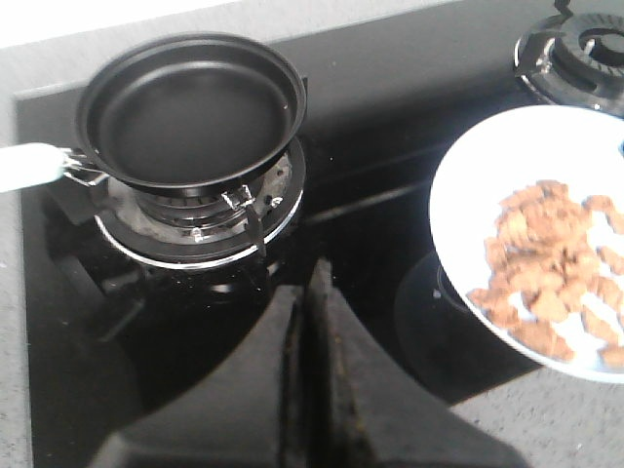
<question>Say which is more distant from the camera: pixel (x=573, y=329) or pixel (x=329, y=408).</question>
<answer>pixel (x=573, y=329)</answer>
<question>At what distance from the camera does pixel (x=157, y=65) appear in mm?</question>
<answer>404</answer>
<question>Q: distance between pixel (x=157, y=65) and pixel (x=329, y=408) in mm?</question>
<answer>382</answer>
